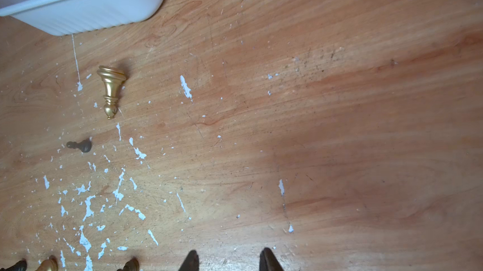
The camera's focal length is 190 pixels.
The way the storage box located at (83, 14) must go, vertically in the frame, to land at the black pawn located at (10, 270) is down.
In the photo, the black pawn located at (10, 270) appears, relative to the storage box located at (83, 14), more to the left.
